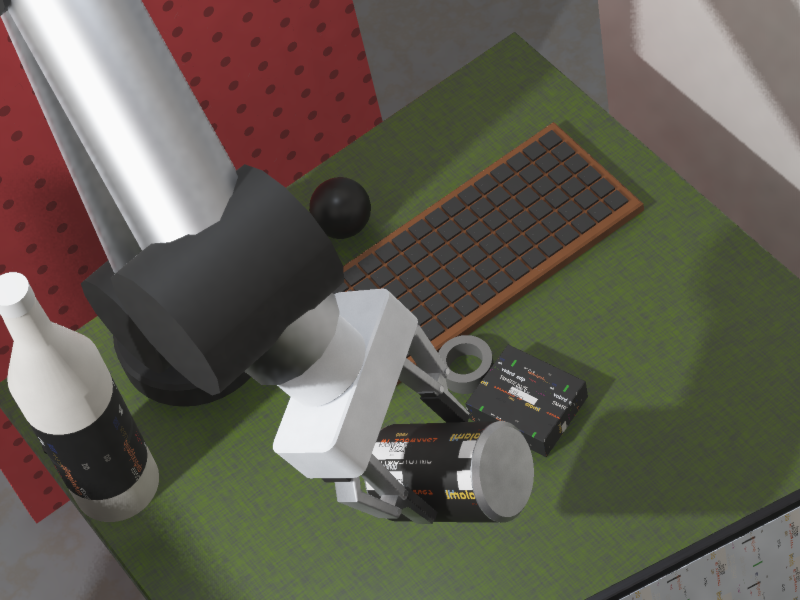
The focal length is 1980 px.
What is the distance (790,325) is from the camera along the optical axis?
1.709 m

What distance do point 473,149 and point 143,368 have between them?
380 millimetres

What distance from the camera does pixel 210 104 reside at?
7.546 ft

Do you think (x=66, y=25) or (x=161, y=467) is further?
(x=161, y=467)

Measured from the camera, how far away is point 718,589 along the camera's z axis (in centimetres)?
142.2

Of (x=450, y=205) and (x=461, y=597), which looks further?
(x=450, y=205)

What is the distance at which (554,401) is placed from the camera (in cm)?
167.0

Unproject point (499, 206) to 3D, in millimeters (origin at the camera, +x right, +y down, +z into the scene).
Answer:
(91, -85, 1810)

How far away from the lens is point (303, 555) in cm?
165.5

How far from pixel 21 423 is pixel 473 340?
0.412 meters

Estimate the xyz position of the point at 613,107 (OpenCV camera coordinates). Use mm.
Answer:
(231, -209, 2147)

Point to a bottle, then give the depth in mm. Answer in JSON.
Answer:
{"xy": [75, 409], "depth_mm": 1556}

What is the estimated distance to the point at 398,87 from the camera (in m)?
2.945

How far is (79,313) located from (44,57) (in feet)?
3.693

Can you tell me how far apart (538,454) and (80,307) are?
0.881 m

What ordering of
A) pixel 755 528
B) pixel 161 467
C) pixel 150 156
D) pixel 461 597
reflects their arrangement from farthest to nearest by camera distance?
pixel 161 467 → pixel 461 597 → pixel 755 528 → pixel 150 156

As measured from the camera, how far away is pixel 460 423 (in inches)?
57.61

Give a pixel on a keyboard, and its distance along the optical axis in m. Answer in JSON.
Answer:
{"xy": [496, 236], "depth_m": 1.792}

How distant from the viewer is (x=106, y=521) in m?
1.701
